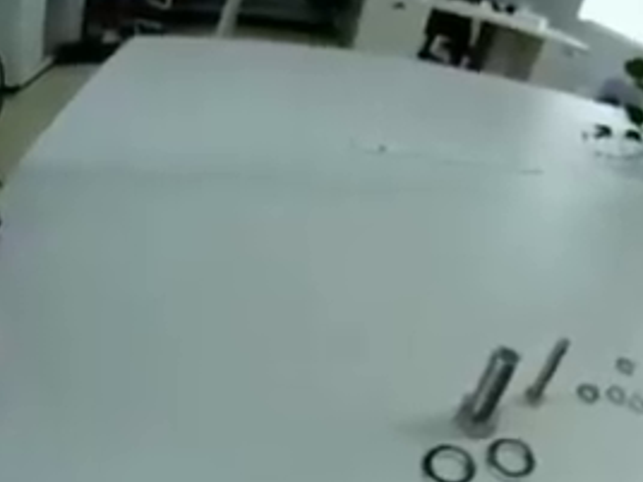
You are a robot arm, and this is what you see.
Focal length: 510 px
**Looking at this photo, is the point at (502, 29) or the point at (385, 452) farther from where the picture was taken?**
the point at (502, 29)

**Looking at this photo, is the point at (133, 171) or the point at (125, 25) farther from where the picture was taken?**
the point at (125, 25)

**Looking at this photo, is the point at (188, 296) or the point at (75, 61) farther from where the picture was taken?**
the point at (75, 61)

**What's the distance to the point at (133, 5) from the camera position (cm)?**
about 362 cm

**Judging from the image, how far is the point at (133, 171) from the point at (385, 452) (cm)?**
about 43 cm

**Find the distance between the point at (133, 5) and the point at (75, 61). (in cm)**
about 64 cm

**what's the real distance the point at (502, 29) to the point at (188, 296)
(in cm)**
about 373 cm

